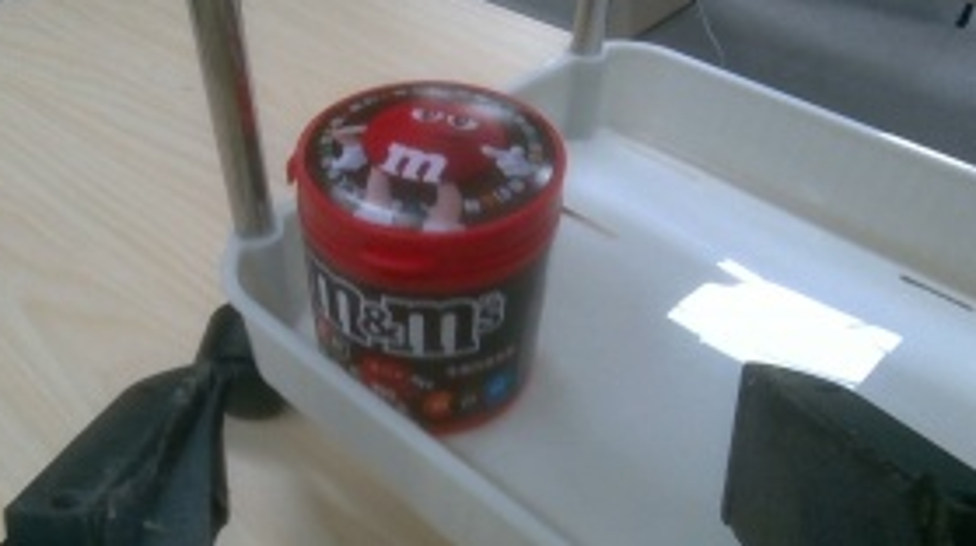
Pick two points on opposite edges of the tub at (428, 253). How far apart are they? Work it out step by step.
True size ≈ 6.1 cm
Edges: (301, 228), (544, 277)
Size in the image = √((544 - 301)² + (277 - 228)²) = 248 px
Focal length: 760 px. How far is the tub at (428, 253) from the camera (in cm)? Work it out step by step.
Distance from the camera = focal length · true size / size in the image = 760 · 6.1 / 248 = 18.7 cm
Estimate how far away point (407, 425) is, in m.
0.179
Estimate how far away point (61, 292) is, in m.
0.318
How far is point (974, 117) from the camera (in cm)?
175.8
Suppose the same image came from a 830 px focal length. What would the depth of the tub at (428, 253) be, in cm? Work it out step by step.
Distance from the camera = focal length · true size / size in the image = 830 · 6.1 / 248 = 20.4 cm
